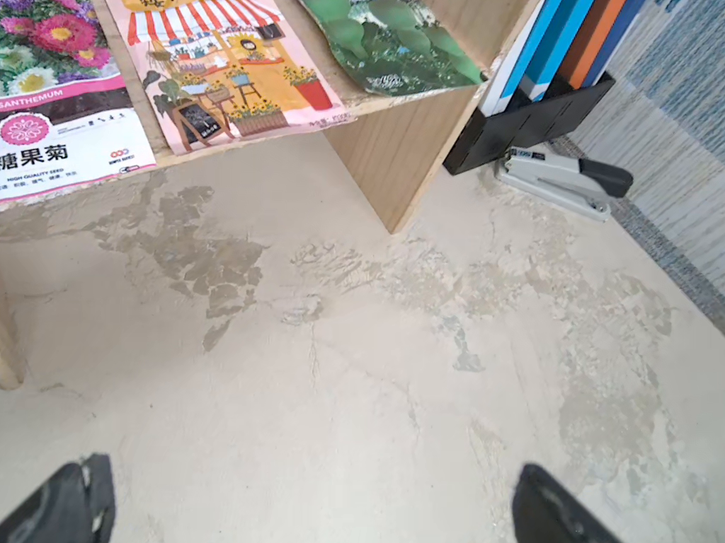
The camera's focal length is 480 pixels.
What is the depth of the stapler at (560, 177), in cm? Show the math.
True span ≈ 14.7 cm
Edges: (501, 158), (619, 197)
Span in pixels = sqrt((619 - 501)^2 + (197 - 158)^2) = 124 px
Depth = focal length * true span / span in pixels = 480 * 14.7 / 124 = 56.9 cm
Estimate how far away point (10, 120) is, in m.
0.240
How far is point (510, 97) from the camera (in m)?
0.554
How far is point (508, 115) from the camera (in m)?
0.552
